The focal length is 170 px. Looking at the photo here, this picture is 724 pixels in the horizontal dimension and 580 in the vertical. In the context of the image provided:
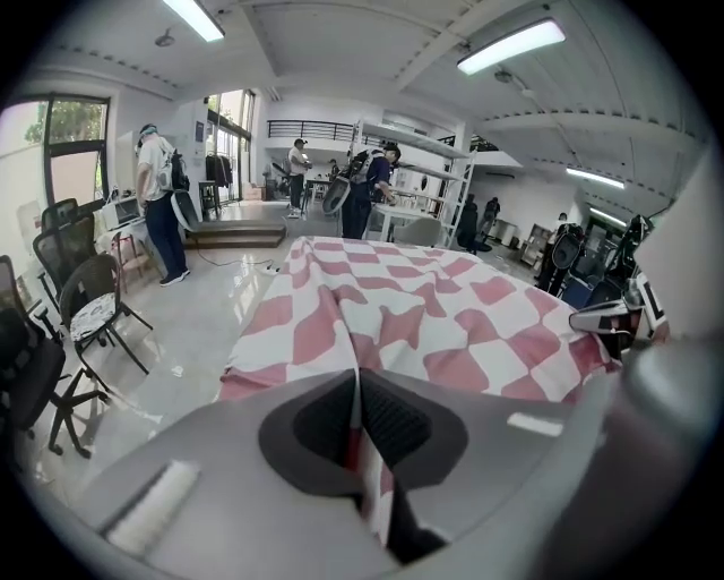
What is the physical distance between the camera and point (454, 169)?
2.64 metres

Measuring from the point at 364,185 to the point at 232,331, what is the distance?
6.316 feet

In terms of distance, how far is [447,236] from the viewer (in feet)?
10.17

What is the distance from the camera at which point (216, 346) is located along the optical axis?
92.6 cm

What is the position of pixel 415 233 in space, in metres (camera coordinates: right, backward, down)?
(0.531, -1.451, -0.472)

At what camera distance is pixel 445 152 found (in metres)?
2.36

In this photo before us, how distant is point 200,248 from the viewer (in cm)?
213.0

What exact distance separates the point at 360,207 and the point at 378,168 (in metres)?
0.49

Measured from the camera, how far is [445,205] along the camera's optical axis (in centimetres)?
300.4

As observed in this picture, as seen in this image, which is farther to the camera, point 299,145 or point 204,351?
point 299,145

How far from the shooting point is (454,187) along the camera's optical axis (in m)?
2.75

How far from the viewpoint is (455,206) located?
9.511ft

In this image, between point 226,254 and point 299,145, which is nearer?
point 226,254

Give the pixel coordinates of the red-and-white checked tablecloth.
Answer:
(396, 300)

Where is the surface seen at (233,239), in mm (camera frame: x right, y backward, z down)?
(-1936, -2317, -742)

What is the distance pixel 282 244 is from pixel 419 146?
286.6 centimetres

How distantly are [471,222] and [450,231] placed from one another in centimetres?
42.5
